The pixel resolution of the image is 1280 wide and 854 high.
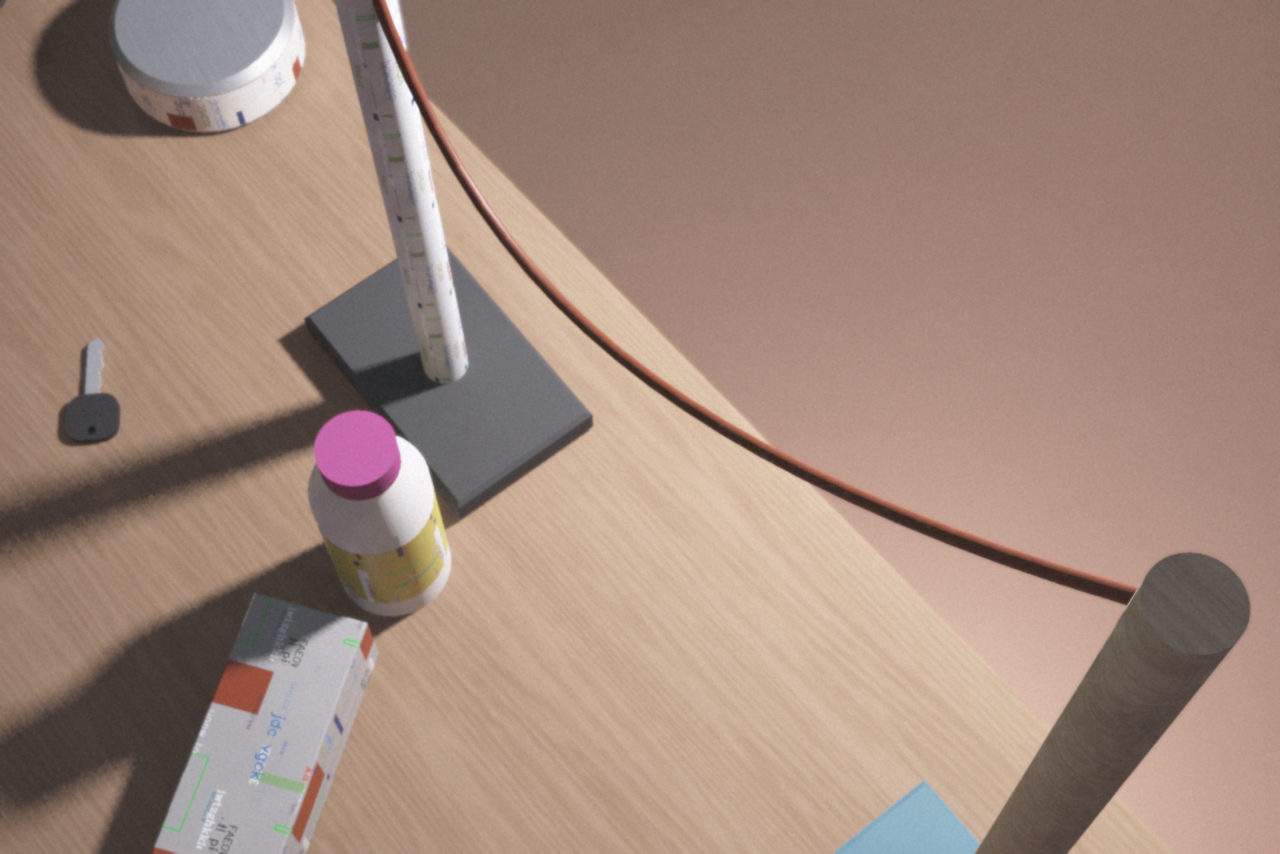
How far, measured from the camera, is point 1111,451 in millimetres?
1488

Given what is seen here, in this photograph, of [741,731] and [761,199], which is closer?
[741,731]

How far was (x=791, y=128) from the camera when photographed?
5.335ft

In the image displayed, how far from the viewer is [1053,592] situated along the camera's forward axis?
4.713 ft

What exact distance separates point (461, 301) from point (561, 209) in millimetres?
786

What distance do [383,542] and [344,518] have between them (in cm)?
1.8

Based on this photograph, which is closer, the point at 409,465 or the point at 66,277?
the point at 409,465

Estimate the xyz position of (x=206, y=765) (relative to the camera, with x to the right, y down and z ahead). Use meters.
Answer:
(-0.162, 0.126, 0.707)

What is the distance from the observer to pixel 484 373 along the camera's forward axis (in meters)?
0.80

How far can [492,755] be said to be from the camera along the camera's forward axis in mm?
744

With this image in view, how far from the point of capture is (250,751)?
0.71 meters

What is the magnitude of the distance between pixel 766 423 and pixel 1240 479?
371 millimetres

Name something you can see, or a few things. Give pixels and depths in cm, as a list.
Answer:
- bottle [378, 515]: 69.3 cm

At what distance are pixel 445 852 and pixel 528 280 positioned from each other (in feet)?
0.84

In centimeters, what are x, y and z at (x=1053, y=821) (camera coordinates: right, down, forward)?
(10.4, 9.9, 47.6)

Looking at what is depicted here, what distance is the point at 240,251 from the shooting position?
0.85m

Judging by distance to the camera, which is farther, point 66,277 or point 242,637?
point 66,277

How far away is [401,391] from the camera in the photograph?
79.8 centimetres
